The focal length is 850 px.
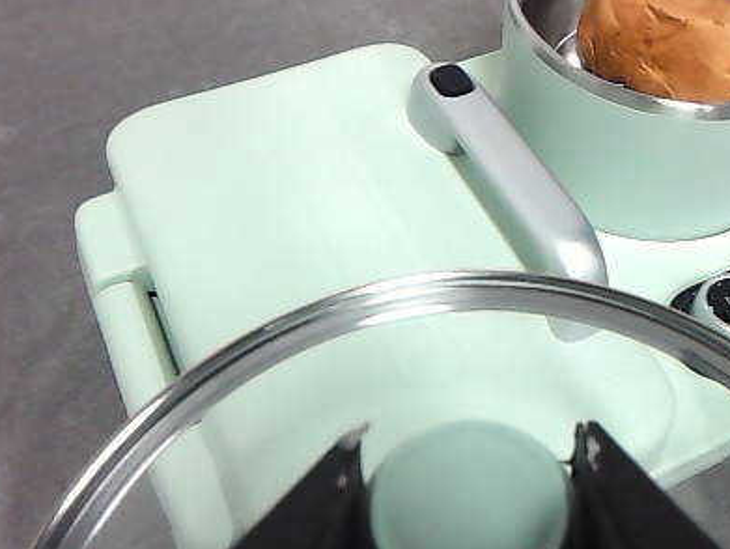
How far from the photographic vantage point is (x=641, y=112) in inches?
13.19

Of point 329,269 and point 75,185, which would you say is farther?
point 75,185

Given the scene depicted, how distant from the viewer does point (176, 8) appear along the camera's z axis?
0.614 metres

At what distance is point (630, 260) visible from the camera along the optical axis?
384 millimetres

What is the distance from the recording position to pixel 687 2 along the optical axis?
373mm

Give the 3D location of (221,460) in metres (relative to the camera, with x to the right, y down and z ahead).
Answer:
(-0.035, 0.045, 0.215)

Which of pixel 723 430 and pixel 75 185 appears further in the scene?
pixel 75 185

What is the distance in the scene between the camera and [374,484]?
0.356 feet

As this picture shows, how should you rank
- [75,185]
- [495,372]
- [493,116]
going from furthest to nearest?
[75,185] > [493,116] > [495,372]

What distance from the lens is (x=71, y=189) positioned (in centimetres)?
51.4

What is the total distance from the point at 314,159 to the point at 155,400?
0.236 metres

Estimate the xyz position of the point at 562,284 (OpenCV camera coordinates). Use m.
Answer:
(0.044, 0.002, 0.186)

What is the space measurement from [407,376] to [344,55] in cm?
26.6

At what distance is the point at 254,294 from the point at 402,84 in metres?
0.145

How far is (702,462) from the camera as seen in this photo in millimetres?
321

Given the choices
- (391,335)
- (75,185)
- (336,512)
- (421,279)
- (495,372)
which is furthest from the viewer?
(75,185)

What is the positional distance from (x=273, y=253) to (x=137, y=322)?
0.202ft

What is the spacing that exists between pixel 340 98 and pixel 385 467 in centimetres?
33.5

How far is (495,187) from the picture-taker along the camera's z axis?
34.2 centimetres

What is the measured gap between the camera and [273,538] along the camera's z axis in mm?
92

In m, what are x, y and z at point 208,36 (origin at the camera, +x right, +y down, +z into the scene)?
(-0.105, -0.162, 0.590)

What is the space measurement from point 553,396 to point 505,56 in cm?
18.0

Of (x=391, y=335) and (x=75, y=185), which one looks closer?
(x=391, y=335)
